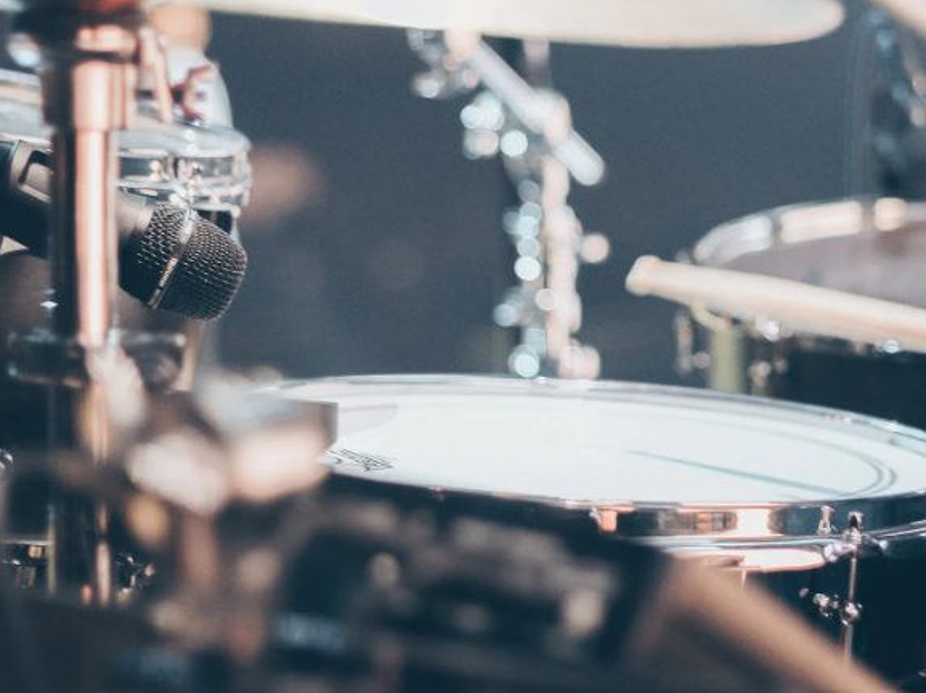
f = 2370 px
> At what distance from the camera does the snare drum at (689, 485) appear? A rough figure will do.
About 118 cm
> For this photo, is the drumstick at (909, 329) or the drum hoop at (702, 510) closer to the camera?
The drum hoop
